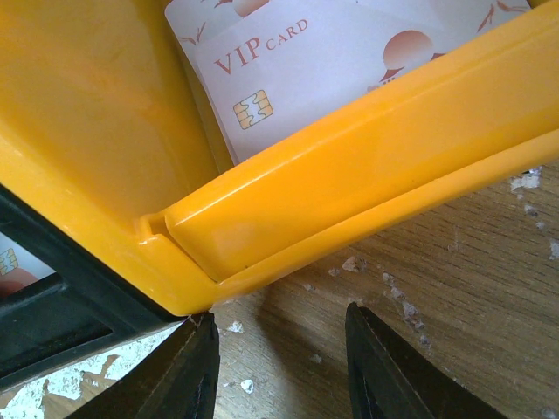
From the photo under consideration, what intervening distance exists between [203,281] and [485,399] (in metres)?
0.076

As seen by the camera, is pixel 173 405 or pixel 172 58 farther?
pixel 172 58

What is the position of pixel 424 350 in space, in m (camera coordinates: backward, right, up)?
(-0.091, 0.038, -0.038)

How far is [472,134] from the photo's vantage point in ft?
0.206

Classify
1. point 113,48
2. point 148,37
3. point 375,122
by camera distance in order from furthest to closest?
point 148,37 → point 113,48 → point 375,122

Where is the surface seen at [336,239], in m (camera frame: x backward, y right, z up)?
(-0.070, 0.011, -0.006)

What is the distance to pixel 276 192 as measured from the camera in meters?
0.066

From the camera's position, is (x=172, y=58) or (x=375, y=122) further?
(x=172, y=58)

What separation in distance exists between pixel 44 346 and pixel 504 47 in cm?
12.7

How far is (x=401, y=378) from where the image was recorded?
0.059 m

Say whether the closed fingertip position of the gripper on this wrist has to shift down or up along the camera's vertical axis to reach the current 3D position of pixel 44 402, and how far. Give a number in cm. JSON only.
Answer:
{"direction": "down", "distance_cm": 4.4}

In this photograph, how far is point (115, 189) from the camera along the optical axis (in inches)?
2.59

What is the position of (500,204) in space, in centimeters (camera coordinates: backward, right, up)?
(-9.0, 5.8, 0.2)

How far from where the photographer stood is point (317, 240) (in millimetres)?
70

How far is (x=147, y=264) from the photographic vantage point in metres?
0.068

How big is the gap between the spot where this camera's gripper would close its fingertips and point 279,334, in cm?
1.1

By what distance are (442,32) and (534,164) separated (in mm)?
44

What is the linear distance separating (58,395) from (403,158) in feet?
0.509

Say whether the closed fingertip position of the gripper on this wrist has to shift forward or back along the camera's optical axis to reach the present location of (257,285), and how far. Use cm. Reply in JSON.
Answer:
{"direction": "back", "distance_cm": 2.1}

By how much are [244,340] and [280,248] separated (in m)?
0.053

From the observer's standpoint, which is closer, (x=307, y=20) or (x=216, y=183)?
(x=216, y=183)

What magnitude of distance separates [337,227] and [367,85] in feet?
0.151

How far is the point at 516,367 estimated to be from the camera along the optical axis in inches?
3.28

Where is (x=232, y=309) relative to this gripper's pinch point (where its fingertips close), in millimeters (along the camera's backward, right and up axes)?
(-17, -16, 0)

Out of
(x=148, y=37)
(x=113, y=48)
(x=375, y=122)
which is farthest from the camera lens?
(x=148, y=37)

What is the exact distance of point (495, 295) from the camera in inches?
3.43

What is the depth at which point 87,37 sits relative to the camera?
0.077 m
